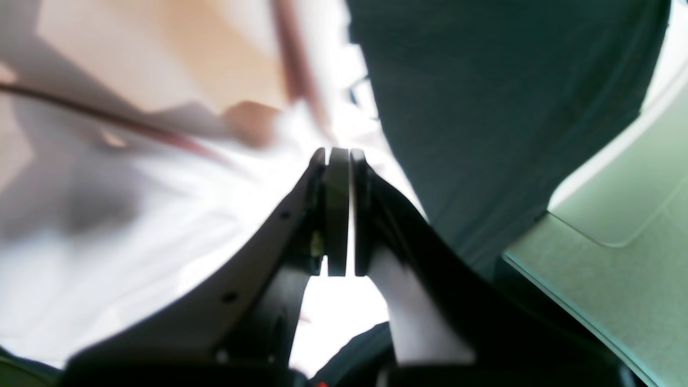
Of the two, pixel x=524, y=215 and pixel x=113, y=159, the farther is pixel x=524, y=215.
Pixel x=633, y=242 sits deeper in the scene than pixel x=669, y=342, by 63 millimeters.
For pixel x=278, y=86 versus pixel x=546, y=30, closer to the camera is pixel x=278, y=86.
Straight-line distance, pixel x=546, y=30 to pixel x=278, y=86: 214 millimeters.
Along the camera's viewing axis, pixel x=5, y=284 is 122 millimeters out.
